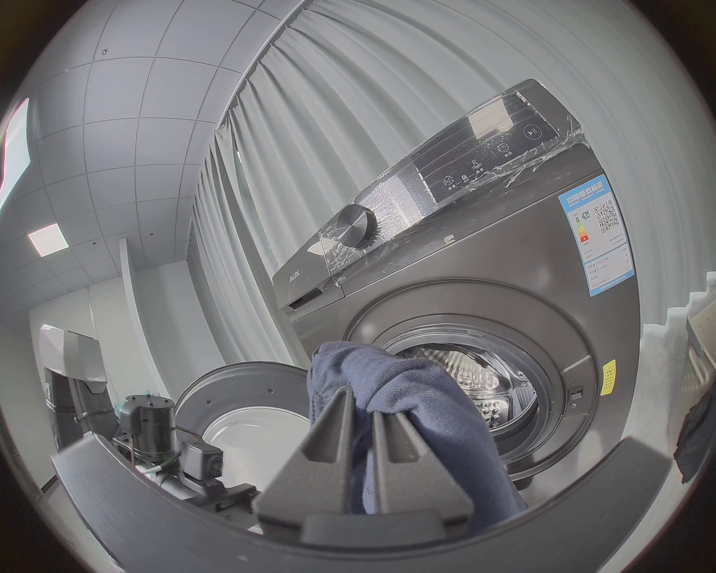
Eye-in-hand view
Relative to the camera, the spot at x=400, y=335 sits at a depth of 28.3 centimeters.
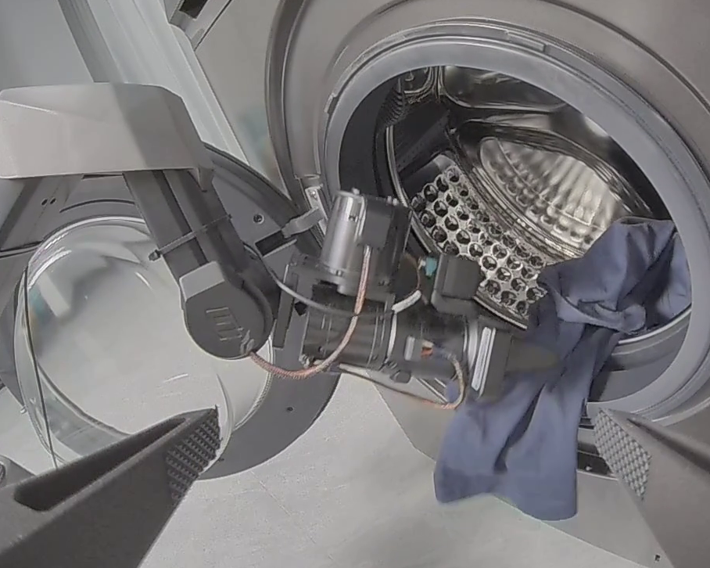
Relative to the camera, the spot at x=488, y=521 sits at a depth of 56.0 centimeters.
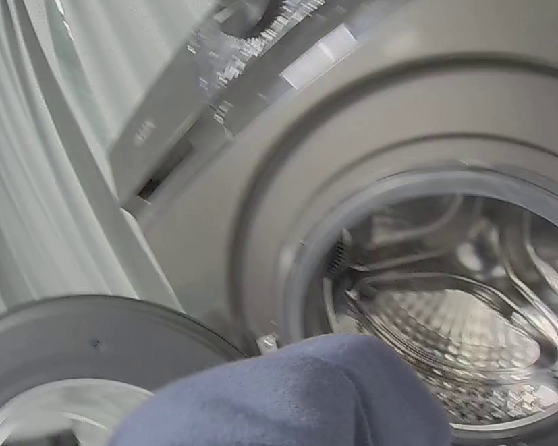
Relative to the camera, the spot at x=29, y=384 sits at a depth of 28.1 centimeters.
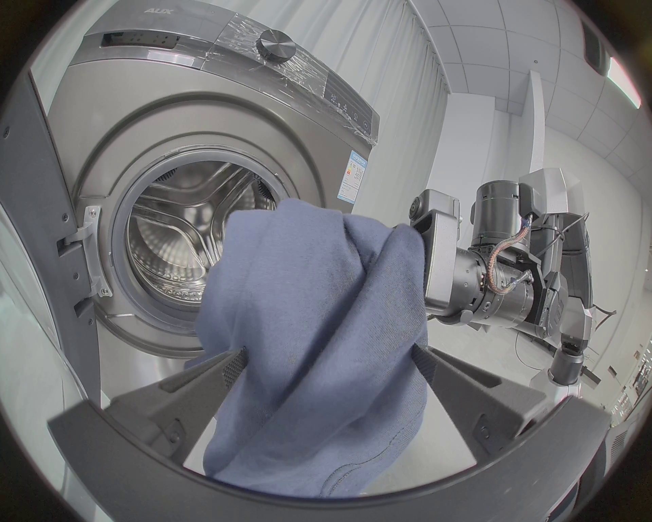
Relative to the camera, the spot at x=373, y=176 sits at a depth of 130.6 centimeters.
